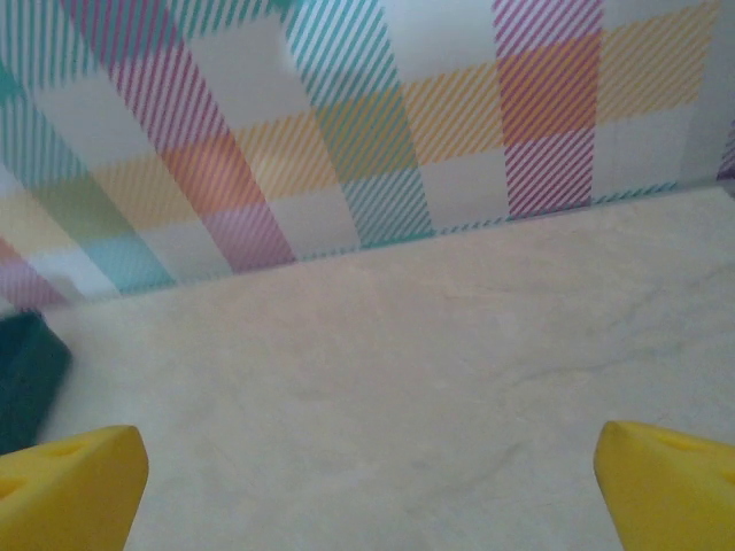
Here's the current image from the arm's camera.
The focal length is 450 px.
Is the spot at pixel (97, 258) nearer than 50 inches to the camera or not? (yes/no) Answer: Yes.
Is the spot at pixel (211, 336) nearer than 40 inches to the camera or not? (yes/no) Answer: Yes.
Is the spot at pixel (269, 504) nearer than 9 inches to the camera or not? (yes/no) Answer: No.
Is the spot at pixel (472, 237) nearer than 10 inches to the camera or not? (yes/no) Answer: No.
